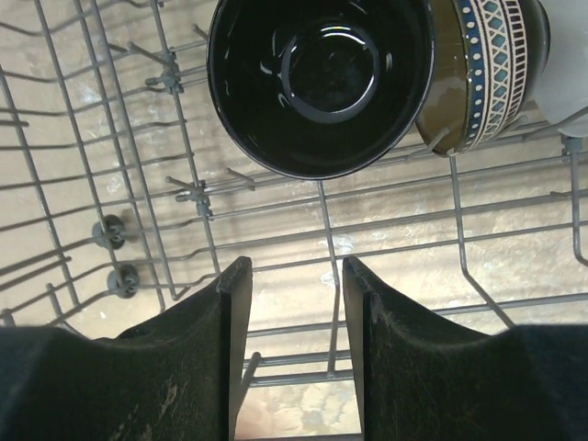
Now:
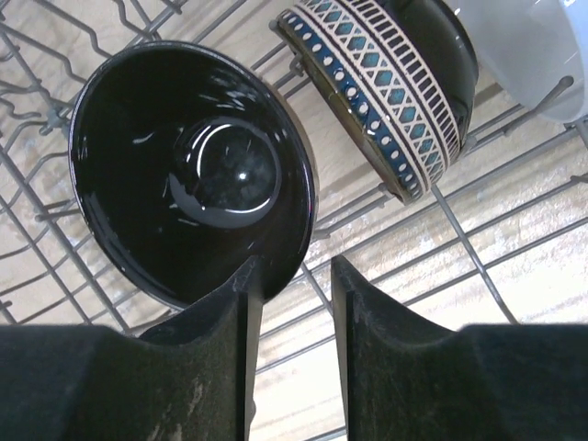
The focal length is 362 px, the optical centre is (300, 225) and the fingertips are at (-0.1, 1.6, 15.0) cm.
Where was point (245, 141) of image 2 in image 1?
[351, 54]
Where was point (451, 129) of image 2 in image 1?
[516, 103]
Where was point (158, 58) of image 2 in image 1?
out of view
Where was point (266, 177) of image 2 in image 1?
[355, 90]
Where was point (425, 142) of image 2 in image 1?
[499, 103]
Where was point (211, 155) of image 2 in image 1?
[315, 55]
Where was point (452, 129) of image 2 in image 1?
[517, 103]
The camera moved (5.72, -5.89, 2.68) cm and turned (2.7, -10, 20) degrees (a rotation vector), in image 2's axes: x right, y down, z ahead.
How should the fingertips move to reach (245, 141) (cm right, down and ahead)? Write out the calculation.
In image 1: (351, 54)
Lens distortion: small
Without the rotation = (351, 54) rotated by (-2.7, 10, -20) degrees = (354, 52)
Shift in x = 354 − 245 = 109 px
Pixels from centre = 354 − 300 = 54 px
Depth = (focal length × move right − pixels from centre × move ahead) / shift = (362 × 5.72 − 54 × 2.68) / 109 = (2070.64 − 144.72) / 109 = 1925.92 / 109 = 17.7 cm
Right of the camera = (x − centre x) × depth / focal length = (245 − 300) × 17.7 / 362 = -2.7 cm
Down from the camera = (y − centre y) × depth / focal length = (141 − 225) × 17.7 / 362 = -4.1 cm
Offset = (right, down, depth) − fingertips = (-2.7, -4.1, 17.7) − (-0.1, 1.6, 15.0) = (-2.6, -5.7, 2.7) cm
Between the fingers? no
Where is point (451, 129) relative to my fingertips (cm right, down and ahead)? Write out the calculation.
In image 1: (516, 103)
Lens distortion: small
Without the rotation = (516, 103) rotated by (-2.7, 10, -20) degrees = (545, 24)
Shift in y = 24 − 129 = -105 px
Pixels from centre = 24 − 225 = -201 px
Depth = (focal length × move down − pixels from centre × move ahead) / shift = (362 × (-5.89) − (-201) × 2.68) / (-105) = (-2132.18 − (-538.68)) / (-105) = -1593.5 / (-105) = 15.2 cm
Right of the camera = (x − centre x) × depth / focal length = (451 − 300) × 15.2 / 362 = 6.3 cm
Down from the camera = (y − centre y) × depth / focal length = (129 − 225) × 15.2 / 362 = -4.0 cm
Offset = (right, down, depth) − fingertips = (6.3, -4.0, 15.2) − (-0.1, 1.6, 15.0) = (6.4, -5.6, 0.2) cm
Between the fingers? no
